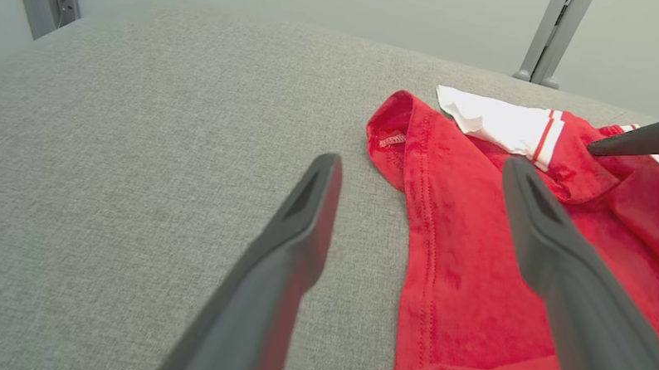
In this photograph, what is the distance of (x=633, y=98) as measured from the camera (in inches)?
31.19

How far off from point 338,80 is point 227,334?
0.337 meters

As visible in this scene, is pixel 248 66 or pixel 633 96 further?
pixel 633 96

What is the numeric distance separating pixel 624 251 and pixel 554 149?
87 mm

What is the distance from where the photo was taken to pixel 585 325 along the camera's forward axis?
60mm

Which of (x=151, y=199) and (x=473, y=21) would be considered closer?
(x=151, y=199)

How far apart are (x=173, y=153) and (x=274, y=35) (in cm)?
21.7

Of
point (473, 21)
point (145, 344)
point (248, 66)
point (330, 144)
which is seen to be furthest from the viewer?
point (473, 21)

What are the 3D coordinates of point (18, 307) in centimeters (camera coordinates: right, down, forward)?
(-13.9, 5.5, 21.1)

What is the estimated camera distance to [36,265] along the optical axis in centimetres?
22.5

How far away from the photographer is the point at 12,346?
20.1cm

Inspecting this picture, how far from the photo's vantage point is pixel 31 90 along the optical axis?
1.076 feet

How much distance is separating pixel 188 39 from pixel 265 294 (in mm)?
392

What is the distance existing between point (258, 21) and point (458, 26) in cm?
48.8

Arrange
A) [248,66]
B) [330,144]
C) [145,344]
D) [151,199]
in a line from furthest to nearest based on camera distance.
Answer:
[248,66] > [330,144] > [151,199] > [145,344]

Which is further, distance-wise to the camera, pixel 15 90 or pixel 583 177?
pixel 15 90

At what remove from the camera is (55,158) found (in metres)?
0.274

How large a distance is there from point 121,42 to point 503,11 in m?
0.679

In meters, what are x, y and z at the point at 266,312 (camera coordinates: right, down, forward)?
(-0.010, 0.021, 0.071)

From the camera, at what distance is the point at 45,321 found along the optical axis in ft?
0.683

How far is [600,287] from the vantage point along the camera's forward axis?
6.3 cm

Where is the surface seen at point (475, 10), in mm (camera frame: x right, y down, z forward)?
(293, -357, 756)

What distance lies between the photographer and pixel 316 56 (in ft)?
1.352
